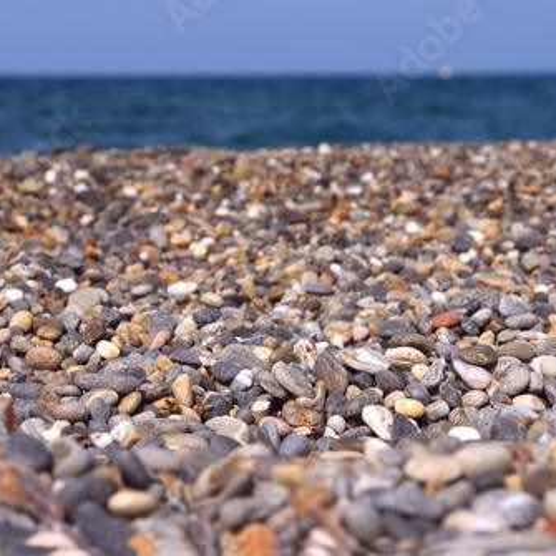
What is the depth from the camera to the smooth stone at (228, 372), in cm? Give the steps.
Opposite edges: (210, 370), (241, 370)
True span parallel to the image plane ≈ 10.7 cm
Span in the image = 241 − 210 = 31 px
Focal length ≈ 770 px
Distance = focal length × true span ÷ span in the image = 770 × 10.7 ÷ 31 = 265.8 cm
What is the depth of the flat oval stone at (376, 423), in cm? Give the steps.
Opposite edges: (362, 409), (391, 439)
True span parallel to the image plane ≈ 13.4 cm
Span in the image = √((391 − 362)² + (439 − 409)²) = 42 px
Distance = focal length × true span ÷ span in the image = 770 × 13.4 ÷ 42 = 245.7 cm
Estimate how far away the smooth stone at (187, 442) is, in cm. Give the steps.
Opposite edges: (163, 441), (206, 441)
True span parallel to the image plane ≈ 12.4 cm
Span in the image = 206 − 163 = 43 px
Distance = focal length × true span ÷ span in the image = 770 × 12.4 ÷ 43 = 222.0 cm
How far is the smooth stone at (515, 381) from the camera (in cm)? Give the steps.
Opposite edges: (515, 364), (515, 395)
True span parallel to the image plane ≈ 10.4 cm
Span in the image = 395 − 364 = 31 px
Distance = focal length × true span ÷ span in the image = 770 × 10.4 ÷ 31 = 258.3 cm
